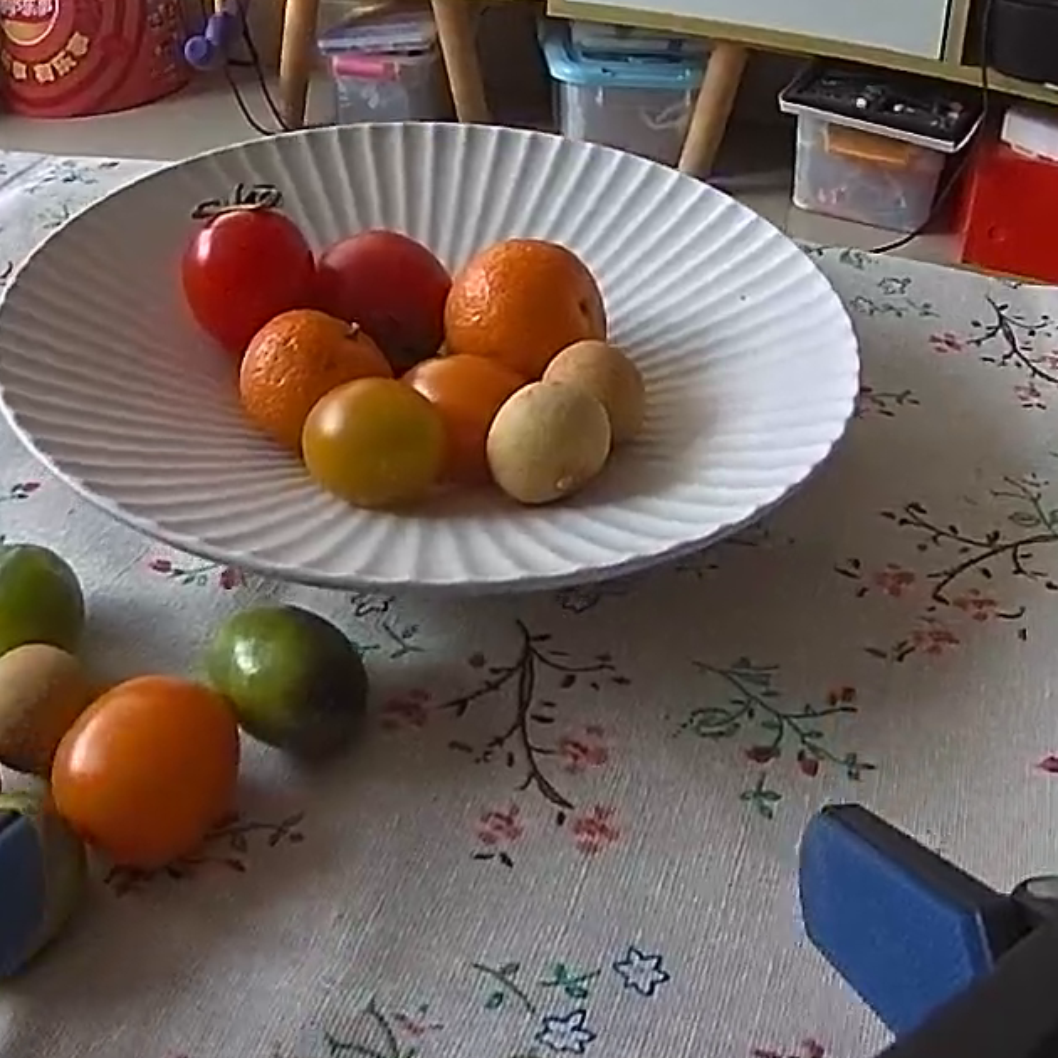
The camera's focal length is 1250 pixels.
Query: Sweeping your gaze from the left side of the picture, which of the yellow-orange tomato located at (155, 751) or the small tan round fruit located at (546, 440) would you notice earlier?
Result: the yellow-orange tomato
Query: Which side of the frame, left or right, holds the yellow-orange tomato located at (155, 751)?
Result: left
